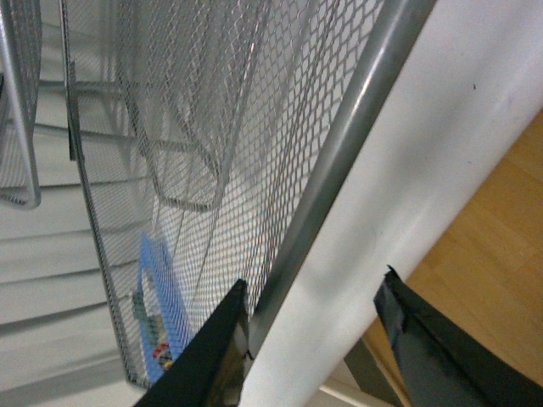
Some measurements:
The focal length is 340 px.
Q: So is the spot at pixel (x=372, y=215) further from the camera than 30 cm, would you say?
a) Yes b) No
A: b
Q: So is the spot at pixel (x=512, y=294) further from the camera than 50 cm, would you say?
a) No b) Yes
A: b
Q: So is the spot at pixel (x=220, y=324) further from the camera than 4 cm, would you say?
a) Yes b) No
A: a
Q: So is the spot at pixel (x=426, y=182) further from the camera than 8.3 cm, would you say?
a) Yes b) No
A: a
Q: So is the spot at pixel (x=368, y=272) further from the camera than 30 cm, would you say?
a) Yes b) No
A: b
